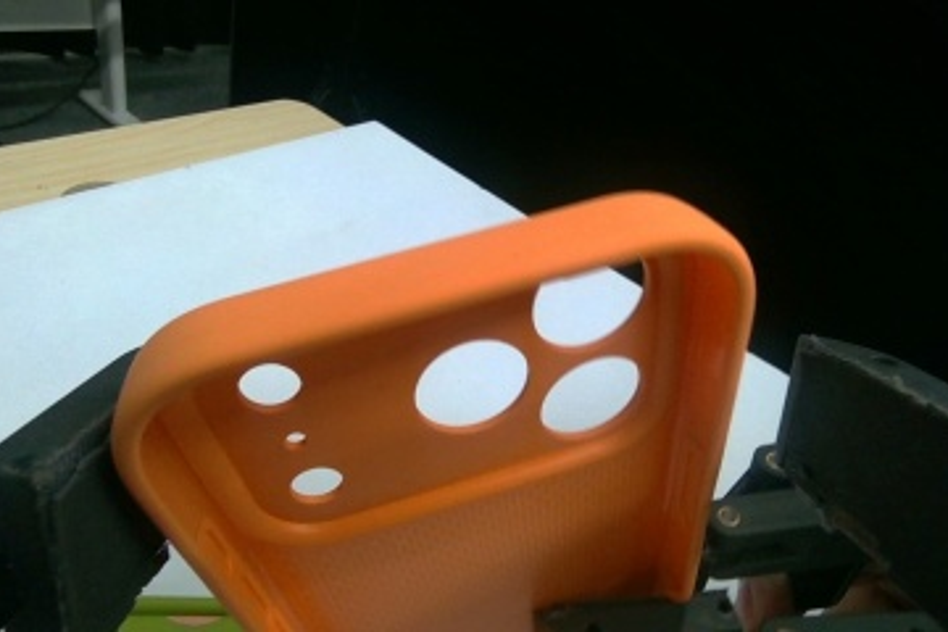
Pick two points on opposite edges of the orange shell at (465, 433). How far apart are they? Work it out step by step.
Physical span ≈ 7.2 cm
Edge pixels: (141, 500), (739, 378)
Span in pixels = sqrt((739 - 141)^2 + (500 - 378)^2) = 610 px
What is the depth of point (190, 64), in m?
2.03
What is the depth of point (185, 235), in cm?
33.7
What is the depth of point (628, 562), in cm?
11.0
